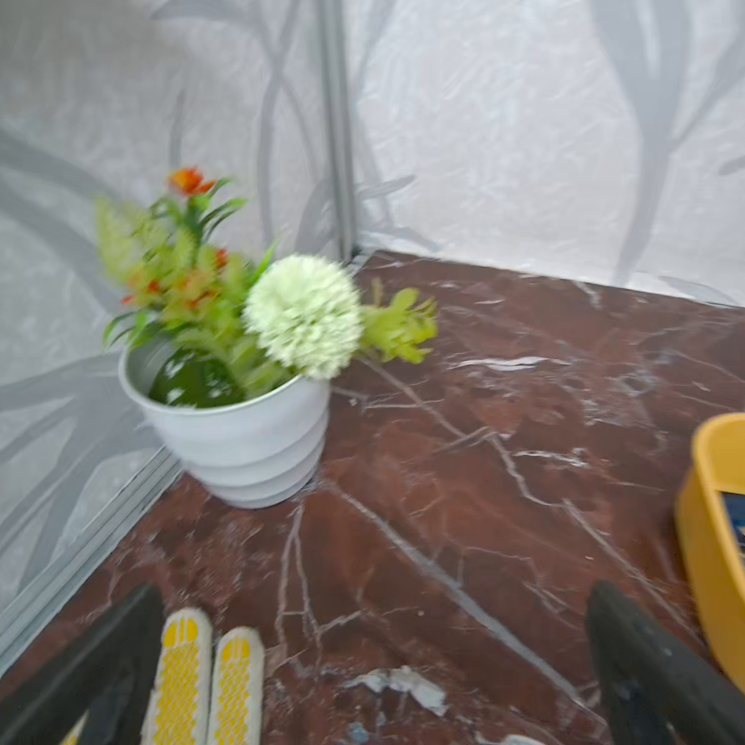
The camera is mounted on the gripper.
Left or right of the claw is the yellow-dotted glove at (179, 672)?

left

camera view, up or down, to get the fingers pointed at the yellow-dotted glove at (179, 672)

down

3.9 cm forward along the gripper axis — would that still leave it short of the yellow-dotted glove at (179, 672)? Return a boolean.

true

